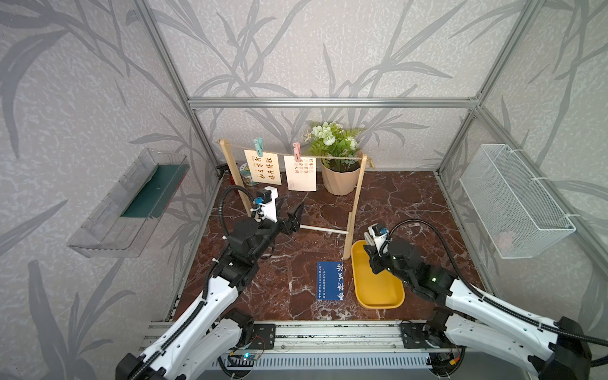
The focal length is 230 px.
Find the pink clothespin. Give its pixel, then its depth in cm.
(296, 147), 63.2 cm
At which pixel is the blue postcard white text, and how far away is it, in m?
(330, 275), 0.879 m
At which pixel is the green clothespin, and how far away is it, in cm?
(259, 145), 65.2 cm
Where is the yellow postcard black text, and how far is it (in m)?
(265, 168), 0.737 m
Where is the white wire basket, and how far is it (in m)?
(528, 220), 0.616 m
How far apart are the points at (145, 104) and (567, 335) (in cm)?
119.3
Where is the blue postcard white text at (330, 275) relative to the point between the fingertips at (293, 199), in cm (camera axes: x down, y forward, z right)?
29.1, 17.5, 12.0
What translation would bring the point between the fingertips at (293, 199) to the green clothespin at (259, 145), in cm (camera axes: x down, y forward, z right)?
-15.4, -5.2, -9.0
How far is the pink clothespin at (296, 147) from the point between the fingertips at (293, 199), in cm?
16.3
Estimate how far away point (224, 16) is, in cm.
75.3
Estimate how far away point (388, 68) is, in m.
0.880
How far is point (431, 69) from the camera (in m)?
0.887
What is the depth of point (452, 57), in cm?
85.1
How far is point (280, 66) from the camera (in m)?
0.873
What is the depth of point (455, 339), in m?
0.611
